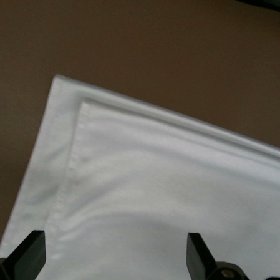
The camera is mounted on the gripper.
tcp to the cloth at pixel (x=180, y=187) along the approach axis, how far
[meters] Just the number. 0.124
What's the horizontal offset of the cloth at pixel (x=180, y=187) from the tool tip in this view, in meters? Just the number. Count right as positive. 0.067
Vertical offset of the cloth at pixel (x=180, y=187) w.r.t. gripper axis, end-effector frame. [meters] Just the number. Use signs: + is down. -0.010
